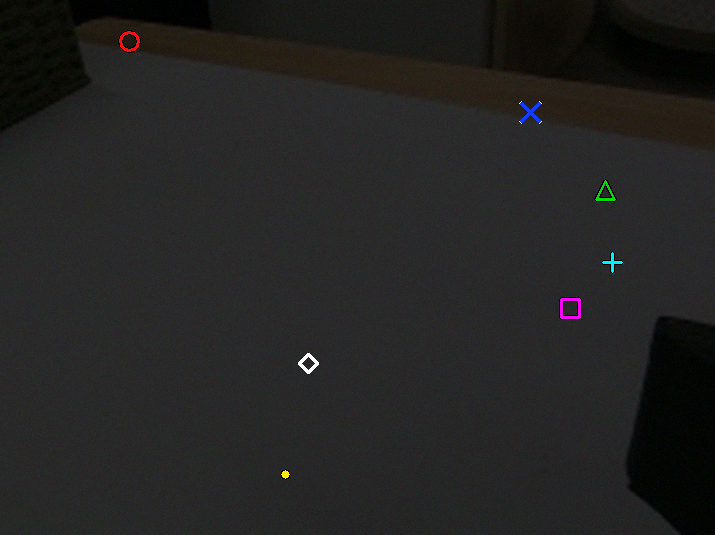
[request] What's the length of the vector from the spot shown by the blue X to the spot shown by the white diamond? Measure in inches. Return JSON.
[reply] {"estimate_in": 10.2}
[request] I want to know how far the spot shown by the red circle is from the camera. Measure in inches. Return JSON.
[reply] {"estimate_in": 24.5}
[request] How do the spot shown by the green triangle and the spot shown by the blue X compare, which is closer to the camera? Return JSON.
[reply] {"estimate": "spot shown by the green triangle"}
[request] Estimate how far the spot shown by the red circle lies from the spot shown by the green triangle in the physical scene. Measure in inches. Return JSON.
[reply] {"estimate_in": 17.6}
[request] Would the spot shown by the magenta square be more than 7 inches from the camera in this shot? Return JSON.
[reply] {"estimate": true}
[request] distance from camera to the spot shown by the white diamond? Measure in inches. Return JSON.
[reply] {"estimate_in": 10.9}
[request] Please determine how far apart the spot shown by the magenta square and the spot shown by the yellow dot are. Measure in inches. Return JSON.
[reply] {"estimate_in": 5.2}
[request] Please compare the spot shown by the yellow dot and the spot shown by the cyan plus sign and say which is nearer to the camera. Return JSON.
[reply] {"estimate": "spot shown by the yellow dot"}
